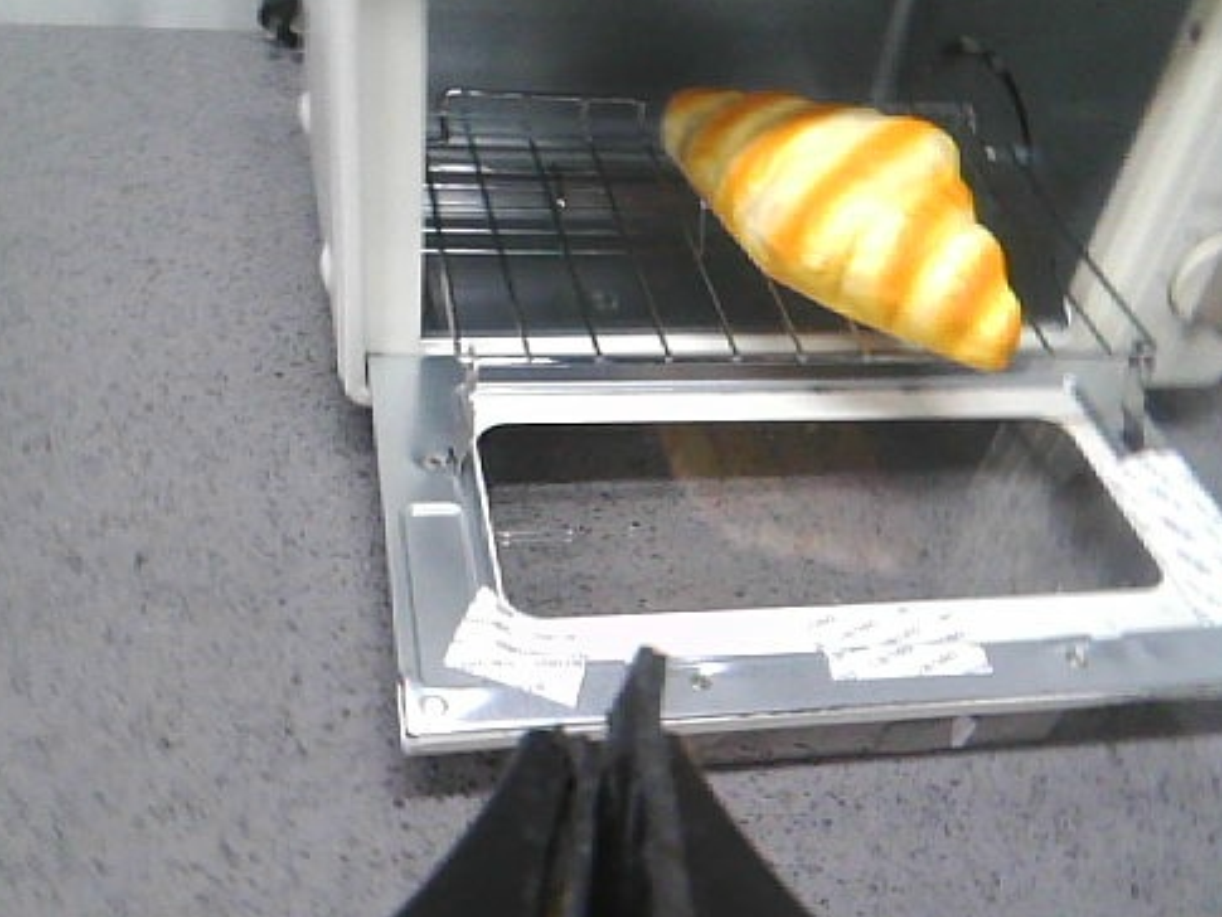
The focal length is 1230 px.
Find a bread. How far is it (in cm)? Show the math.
Pixel: (845, 200)
Edges: (813, 299), (884, 116)
Size in pixels = √((884 - 813)² + (299 - 116)²) = 196 px
Actual size ≈ 6.4 cm
Distance from the camera = focal length × actual size / size in pixels = 1230 × 6.4 / 196 = 40.2 cm
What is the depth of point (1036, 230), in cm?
50.9
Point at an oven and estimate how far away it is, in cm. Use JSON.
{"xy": [878, 547], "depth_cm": 45.1}
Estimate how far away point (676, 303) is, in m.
0.478
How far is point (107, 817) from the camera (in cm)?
32.9
